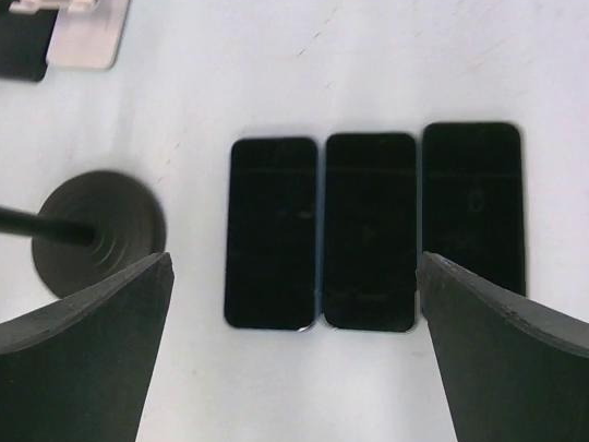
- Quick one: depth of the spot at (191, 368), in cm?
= 31.9
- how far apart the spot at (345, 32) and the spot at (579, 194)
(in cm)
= 21.5
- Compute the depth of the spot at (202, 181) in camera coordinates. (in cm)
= 34.3
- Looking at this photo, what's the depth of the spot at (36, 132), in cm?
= 37.6
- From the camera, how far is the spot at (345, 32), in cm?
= 34.5
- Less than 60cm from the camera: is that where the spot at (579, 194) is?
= Yes
